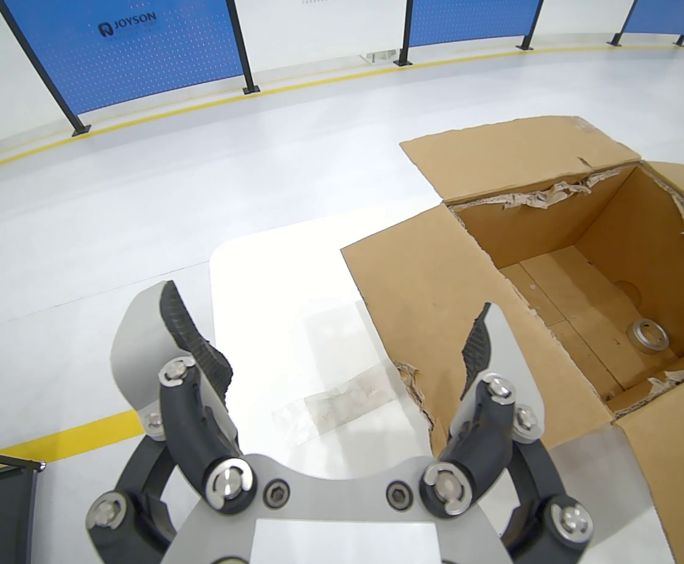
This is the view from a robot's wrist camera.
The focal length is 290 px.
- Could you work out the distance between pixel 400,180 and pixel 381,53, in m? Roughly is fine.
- Best guess: 1.77 m.
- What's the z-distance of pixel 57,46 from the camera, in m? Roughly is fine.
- I'd say 1.77 m.
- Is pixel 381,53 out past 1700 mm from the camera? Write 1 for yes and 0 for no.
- 1
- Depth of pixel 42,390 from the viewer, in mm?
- 963 mm or so.
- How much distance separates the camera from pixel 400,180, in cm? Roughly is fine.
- Estimated at 165 cm.
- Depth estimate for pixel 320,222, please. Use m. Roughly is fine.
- Approximately 0.53 m.
